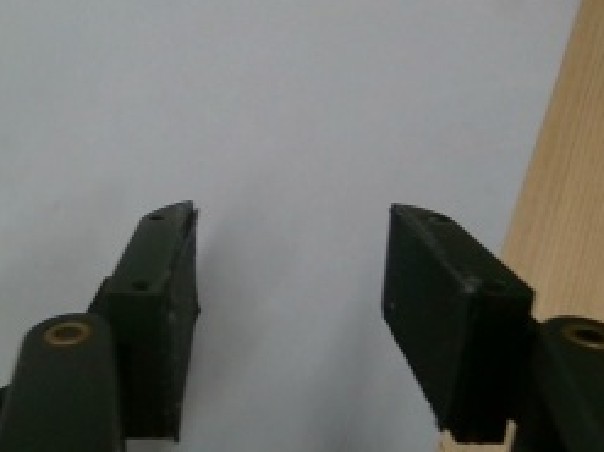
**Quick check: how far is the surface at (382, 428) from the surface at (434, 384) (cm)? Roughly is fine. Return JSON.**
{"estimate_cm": 6}

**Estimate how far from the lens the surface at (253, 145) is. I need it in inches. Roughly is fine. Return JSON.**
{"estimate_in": 6}

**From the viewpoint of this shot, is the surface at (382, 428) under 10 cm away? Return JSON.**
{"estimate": false}

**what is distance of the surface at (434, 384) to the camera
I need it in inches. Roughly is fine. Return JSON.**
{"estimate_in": 3}

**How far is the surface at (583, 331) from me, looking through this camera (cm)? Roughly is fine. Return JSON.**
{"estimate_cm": 8}

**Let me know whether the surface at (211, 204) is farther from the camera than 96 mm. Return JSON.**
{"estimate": true}

